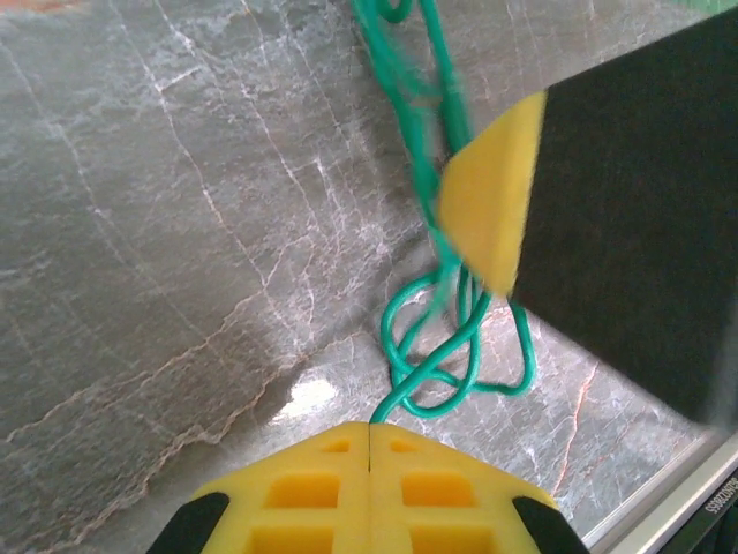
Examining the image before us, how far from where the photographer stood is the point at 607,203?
0.215 feet

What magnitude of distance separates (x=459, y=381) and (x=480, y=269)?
0.063m

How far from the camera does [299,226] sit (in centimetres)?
10.3

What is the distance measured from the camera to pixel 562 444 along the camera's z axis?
0.577ft

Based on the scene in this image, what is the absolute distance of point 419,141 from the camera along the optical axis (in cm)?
12.0

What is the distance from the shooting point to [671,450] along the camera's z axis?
23.6 cm

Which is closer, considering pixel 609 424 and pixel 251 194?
pixel 251 194

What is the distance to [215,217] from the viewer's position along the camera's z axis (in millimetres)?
93

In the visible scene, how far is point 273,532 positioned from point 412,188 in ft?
0.287

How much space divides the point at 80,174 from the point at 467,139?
0.313 feet

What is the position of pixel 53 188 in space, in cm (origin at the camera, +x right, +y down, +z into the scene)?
(-5.3, -1.5, 7.7)

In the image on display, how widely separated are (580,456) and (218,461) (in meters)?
0.152

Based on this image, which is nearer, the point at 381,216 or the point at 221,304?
the point at 221,304

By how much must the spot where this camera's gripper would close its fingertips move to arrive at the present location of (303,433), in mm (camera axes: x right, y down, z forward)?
(-16, 3, 16)

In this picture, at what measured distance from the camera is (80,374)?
0.082m

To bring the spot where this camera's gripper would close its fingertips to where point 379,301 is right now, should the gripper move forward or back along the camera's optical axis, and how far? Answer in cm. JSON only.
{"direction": "forward", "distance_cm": 2.5}

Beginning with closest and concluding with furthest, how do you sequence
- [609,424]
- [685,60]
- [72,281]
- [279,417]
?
[685,60]
[72,281]
[279,417]
[609,424]

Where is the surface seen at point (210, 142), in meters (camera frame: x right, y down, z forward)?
(-0.031, -0.027, 0.091)

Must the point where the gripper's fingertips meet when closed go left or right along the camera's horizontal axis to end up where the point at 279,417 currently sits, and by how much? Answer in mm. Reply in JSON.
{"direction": "left", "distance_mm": 21}

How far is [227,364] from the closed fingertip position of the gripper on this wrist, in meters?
0.035

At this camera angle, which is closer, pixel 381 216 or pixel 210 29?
pixel 210 29

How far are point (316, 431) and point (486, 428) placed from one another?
6.5 centimetres

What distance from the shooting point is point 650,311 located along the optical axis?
63mm

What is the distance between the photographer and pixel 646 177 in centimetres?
6.2

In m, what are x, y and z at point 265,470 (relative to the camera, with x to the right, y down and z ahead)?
(-0.015, 0.030, 0.072)

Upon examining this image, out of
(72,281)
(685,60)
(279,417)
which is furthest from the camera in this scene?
(279,417)

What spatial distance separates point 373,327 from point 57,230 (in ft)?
0.236
